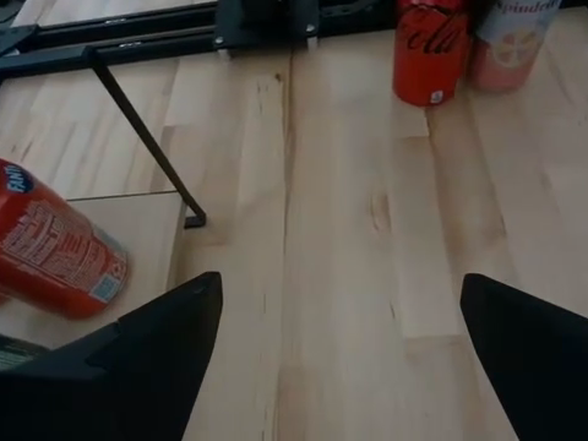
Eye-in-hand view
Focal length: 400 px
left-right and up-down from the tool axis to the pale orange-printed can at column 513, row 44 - right 163 millimeters; up 85 millimeters
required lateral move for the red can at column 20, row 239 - left
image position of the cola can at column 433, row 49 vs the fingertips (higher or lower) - higher
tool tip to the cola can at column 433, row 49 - 303 millimeters
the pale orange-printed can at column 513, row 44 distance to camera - 336 millimeters
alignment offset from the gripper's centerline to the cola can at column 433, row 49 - right 95 millimeters; up 81 millimeters
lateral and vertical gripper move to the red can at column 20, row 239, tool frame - left 163 millimeters; down 23 millimeters
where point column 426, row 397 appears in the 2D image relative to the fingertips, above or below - below
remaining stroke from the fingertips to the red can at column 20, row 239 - 95 millimeters
